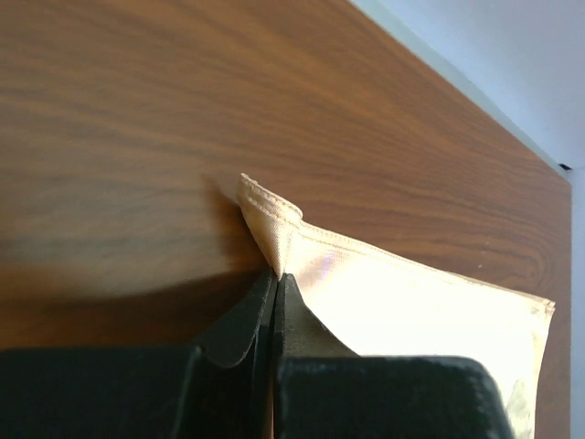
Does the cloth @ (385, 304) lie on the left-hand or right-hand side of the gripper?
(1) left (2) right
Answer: (2)
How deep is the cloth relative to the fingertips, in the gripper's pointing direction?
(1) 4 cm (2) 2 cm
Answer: (2)
